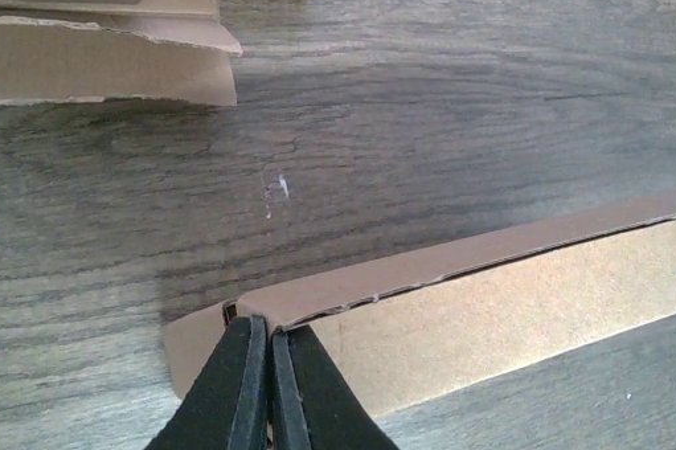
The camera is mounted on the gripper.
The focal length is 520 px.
What distance is the box located at (421,324) from the robot's fingertips? (Unit: centimeters)
Answer:
It's 3.0 cm.
